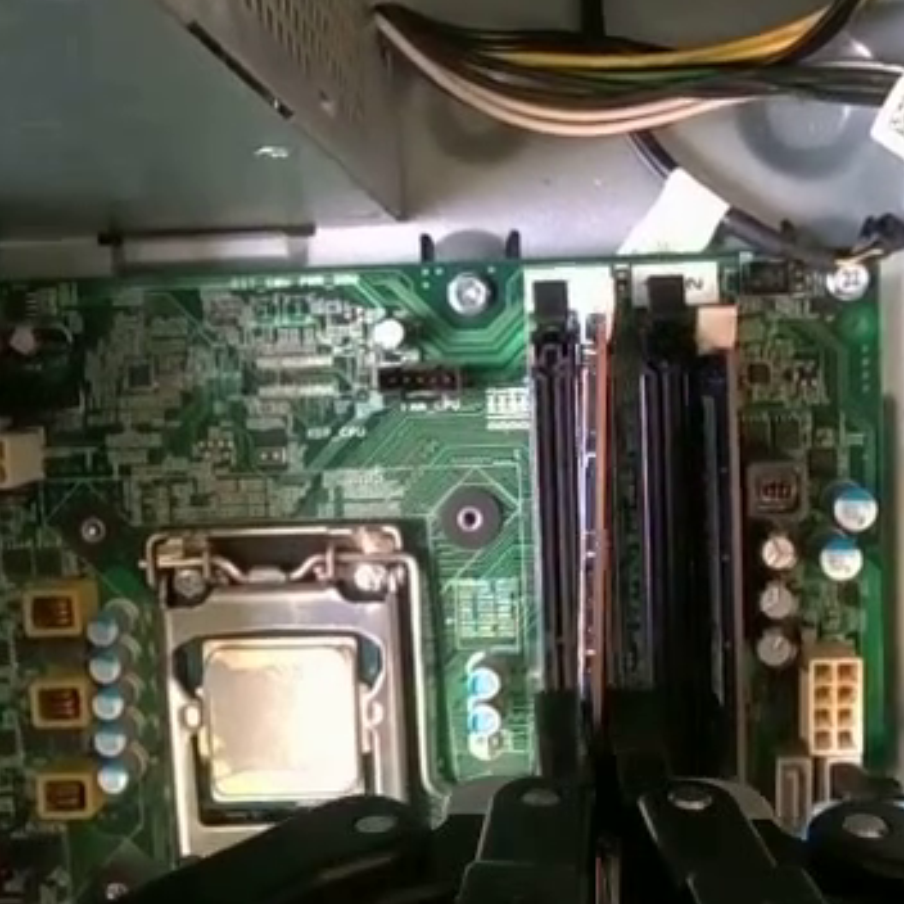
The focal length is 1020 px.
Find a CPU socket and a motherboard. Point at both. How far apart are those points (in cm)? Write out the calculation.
CPU socket: pixel (288, 702), depth ≈ 19.8 cm
Motherboard: pixel (88, 579), depth ≈ 20.1 cm
Gap across the image ≈ 4.7 cm
Depth gap = 20.1 - 19.8 = 0.3 cm
Distance = sqrt(gap across the image^2 + depth gap^2) = sqrt(4.7^2 + 0.3^2) = 4.7 cm
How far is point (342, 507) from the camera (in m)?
0.199
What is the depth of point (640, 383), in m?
0.170
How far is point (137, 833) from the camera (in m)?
0.204
